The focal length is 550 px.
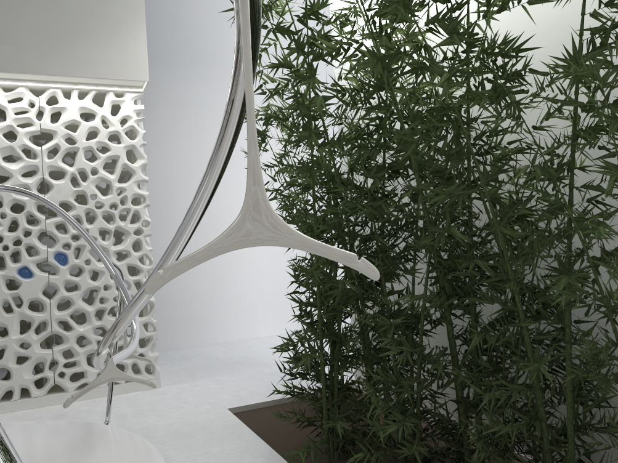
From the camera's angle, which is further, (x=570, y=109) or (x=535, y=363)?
(x=570, y=109)

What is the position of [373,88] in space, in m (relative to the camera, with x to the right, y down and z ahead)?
(0.35, -0.76, 2.93)

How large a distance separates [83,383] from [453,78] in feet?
15.3

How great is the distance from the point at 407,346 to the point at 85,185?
12.8 feet

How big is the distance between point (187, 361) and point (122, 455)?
3.64 meters

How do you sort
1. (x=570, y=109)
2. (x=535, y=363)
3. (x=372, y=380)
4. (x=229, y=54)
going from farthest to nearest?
(x=229, y=54)
(x=372, y=380)
(x=570, y=109)
(x=535, y=363)

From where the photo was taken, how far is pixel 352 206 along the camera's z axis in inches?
136

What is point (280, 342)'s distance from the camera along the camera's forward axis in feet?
26.2

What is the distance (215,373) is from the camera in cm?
621

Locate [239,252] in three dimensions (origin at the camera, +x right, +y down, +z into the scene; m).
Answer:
(-1.07, 0.33, 8.49)

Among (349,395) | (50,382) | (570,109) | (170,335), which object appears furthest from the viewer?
(170,335)

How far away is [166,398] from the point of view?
5.26 metres

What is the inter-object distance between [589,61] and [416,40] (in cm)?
148

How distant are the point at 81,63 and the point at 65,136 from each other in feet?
2.50

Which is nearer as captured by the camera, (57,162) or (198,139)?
(57,162)

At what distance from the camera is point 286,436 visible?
4137 millimetres

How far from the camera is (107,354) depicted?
8.17 feet

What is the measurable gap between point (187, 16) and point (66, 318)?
16.8 ft

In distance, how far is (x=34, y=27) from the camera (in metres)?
5.02

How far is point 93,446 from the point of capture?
3616 millimetres

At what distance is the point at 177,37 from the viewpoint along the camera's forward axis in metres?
8.26

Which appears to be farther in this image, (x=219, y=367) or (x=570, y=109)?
(x=219, y=367)

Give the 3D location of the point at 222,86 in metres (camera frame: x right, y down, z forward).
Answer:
(-1.35, -2.26, 8.50)
